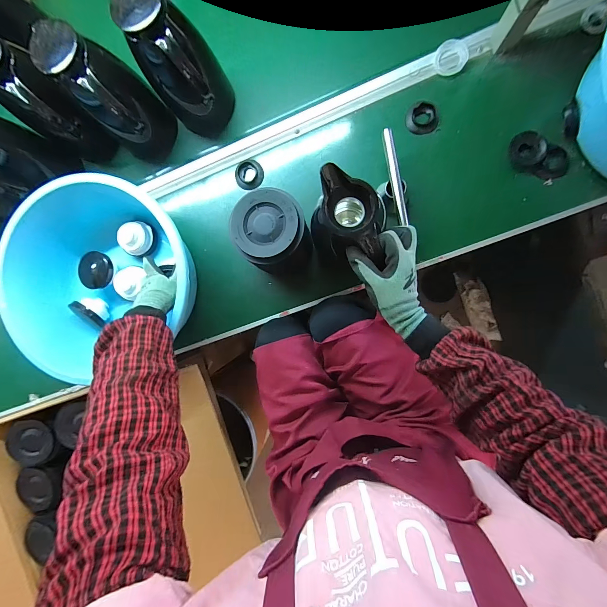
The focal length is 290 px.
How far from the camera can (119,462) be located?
0.965 feet

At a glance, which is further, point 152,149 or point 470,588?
point 152,149

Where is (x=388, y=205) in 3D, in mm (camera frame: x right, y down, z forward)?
(152, -175, 513)

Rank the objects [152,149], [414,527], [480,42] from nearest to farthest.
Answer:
1. [414,527]
2. [480,42]
3. [152,149]

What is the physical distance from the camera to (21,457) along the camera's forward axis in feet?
2.370

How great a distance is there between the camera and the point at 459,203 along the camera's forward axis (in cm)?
58.1

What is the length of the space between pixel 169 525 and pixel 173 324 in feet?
0.974

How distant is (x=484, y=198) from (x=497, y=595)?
59.6cm

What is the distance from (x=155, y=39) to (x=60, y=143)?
0.343 m

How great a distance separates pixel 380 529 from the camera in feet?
0.689

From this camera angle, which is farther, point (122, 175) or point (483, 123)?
point (122, 175)

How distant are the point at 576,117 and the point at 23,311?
3.541ft

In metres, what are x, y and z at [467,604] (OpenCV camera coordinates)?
(0.098, 0.180, 0.172)

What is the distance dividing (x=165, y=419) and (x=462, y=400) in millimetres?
369

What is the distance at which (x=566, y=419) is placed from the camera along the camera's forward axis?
0.294 meters

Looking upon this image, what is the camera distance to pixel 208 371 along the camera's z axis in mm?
994

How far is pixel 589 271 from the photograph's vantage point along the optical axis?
62.9cm

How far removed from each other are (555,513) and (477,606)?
141mm

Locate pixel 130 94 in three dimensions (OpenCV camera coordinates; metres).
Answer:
(-0.317, -0.382, 0.524)

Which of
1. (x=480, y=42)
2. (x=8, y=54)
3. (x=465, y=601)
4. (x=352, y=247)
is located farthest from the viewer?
(x=480, y=42)

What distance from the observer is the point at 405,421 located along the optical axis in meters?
0.509

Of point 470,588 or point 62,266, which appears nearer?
point 470,588

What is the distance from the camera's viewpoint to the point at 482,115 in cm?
54.1
